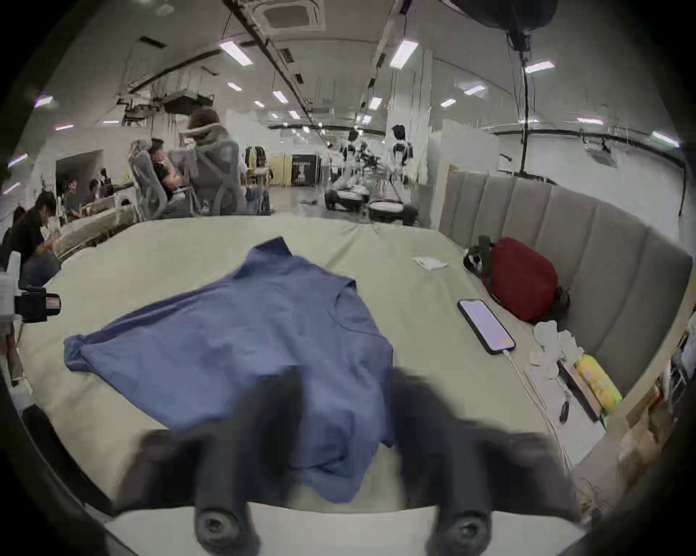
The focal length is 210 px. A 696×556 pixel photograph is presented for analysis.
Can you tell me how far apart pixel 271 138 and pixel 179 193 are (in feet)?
21.145

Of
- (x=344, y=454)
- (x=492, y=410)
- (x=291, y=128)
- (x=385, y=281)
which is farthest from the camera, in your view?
(x=291, y=128)

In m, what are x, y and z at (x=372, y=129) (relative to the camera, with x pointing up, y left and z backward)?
(5.172, -0.842, -5.913)

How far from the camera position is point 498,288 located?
1.483ft

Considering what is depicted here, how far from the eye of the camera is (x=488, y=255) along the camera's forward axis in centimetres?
48.0

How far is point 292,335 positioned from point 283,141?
7848 millimetres

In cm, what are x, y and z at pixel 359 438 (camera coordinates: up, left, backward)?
(-16.2, -1.1, -16.8)

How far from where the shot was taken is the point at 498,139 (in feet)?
6.723

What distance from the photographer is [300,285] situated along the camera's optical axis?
0.419 meters

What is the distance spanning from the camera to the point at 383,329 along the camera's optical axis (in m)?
0.347

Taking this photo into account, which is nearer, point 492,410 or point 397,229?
point 492,410

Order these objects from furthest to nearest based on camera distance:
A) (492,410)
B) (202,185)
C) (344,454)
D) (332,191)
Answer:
(332,191) → (202,185) → (492,410) → (344,454)

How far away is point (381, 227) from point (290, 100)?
776.4 cm

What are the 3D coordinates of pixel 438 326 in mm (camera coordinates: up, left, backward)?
(-92, -172, -364)

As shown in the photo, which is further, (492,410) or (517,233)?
(517,233)

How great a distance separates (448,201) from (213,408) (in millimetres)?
1134

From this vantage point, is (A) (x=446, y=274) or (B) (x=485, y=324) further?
(A) (x=446, y=274)

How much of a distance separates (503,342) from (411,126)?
6.103 meters

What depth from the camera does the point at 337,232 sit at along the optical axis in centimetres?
81.0

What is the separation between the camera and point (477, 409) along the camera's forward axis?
0.684 feet

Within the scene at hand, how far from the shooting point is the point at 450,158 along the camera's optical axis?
2397mm

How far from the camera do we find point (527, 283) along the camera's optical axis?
1.230 ft

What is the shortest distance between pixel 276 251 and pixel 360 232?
1.408 feet
